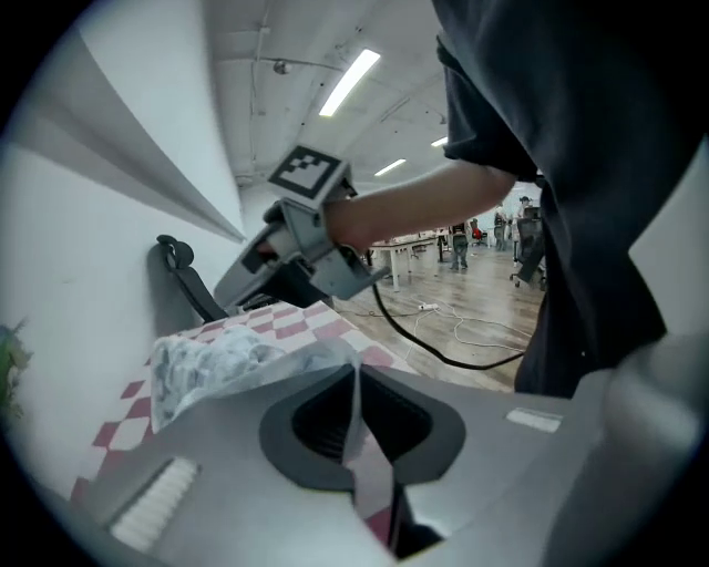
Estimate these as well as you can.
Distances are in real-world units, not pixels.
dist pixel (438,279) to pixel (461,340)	6.0 feet.
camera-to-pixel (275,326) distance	1.4 feet.
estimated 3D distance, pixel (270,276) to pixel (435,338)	5.1 feet.
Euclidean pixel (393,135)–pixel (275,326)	15.6 feet.
